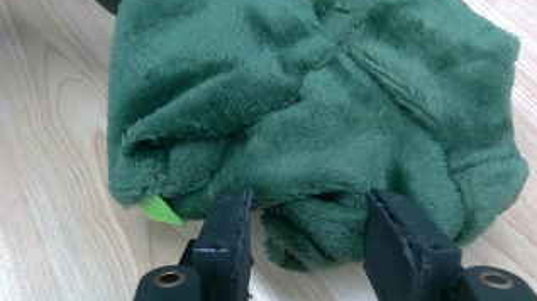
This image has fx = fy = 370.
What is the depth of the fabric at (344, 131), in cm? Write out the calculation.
Real size ≈ 12.1 cm
Edges: (109, 131), (512, 131)
Apparent size = 512 - 109 = 403 px
Distance = focal length × real size / apparent size = 370 × 12.1 / 403 = 11.1 cm
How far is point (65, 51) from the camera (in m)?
0.204
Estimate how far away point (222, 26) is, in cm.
10.3
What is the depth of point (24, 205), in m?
0.164
